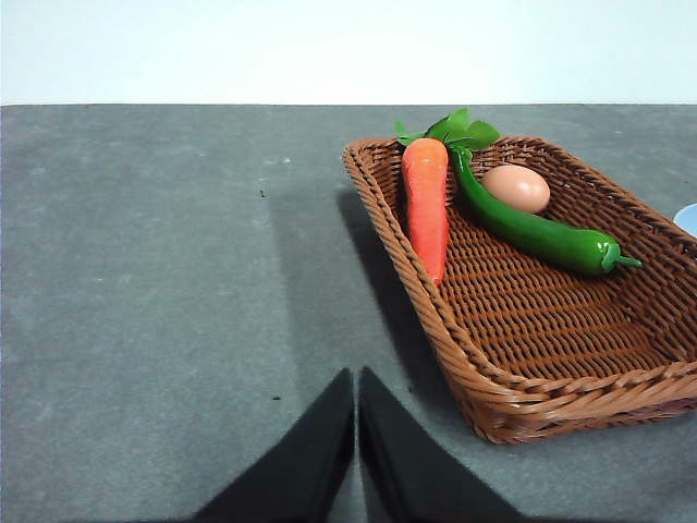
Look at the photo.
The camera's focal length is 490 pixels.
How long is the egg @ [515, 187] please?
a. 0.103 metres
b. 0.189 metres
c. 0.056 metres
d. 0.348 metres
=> c. 0.056 metres
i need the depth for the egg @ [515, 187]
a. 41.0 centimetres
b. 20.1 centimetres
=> a. 41.0 centimetres
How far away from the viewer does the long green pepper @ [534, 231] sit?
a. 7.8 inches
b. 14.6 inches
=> b. 14.6 inches
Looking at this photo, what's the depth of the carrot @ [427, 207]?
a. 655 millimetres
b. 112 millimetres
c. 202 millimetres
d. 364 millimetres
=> d. 364 millimetres
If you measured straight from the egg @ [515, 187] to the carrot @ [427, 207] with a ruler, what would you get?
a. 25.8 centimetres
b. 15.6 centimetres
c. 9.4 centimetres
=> c. 9.4 centimetres
